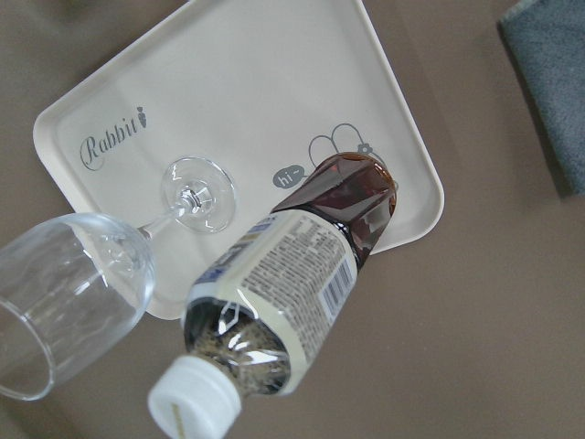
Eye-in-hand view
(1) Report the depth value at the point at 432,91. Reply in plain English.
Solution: From where the picture was taken, the point at 432,91 is about 281 mm away.
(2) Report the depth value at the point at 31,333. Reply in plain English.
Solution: From where the picture was taken, the point at 31,333 is about 191 mm away.
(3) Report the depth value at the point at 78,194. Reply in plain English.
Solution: From where the picture was taken, the point at 78,194 is about 397 mm away.
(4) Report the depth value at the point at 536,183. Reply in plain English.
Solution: From where the picture was taken, the point at 536,183 is about 285 mm away.
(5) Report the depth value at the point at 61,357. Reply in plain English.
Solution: From where the picture was taken, the point at 61,357 is about 188 mm away.
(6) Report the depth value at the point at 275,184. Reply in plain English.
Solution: From where the picture was taken, the point at 275,184 is about 339 mm away.
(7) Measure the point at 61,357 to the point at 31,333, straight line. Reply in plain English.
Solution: Measured point to point, the point at 61,357 and the point at 31,333 are 18 mm apart.
